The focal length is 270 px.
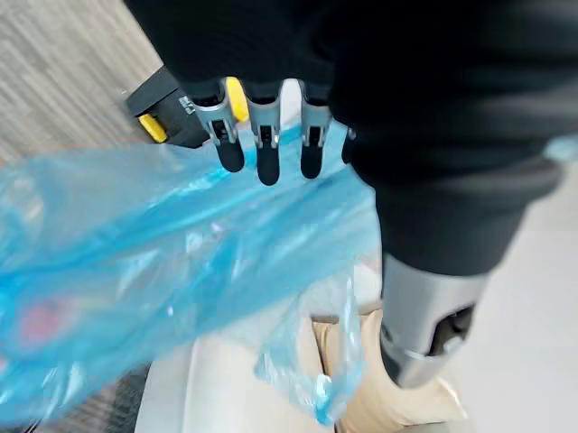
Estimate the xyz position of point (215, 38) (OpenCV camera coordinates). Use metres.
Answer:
(-0.019, -0.042, 0.061)

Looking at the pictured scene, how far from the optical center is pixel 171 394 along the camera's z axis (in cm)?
45.2

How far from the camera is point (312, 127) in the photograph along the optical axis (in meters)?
0.138

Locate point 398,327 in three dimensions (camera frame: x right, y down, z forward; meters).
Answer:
(0.024, 0.025, 0.066)

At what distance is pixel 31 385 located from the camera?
192 mm

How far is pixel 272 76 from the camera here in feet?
0.231

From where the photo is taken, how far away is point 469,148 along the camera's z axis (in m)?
0.043

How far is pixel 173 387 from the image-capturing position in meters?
0.459

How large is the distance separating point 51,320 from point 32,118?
2.673ft

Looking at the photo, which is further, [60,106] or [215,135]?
[60,106]

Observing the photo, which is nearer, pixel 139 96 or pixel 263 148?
pixel 263 148

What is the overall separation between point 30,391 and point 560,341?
1198mm

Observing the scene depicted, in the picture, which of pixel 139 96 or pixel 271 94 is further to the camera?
pixel 139 96

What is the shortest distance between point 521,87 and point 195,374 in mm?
543

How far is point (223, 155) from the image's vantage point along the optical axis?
0.504 feet

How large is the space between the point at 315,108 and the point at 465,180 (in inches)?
3.73

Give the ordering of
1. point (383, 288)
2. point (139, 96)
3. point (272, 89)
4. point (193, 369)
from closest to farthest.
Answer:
point (383, 288), point (272, 89), point (193, 369), point (139, 96)

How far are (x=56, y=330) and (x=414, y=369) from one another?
0.249m

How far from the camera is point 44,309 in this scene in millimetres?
200

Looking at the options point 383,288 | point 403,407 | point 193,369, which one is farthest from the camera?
point 403,407

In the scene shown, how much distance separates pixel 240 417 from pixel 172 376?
0.137 m

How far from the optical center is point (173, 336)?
0.682 ft

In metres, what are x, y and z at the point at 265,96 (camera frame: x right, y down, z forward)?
(-0.014, -0.055, 0.116)
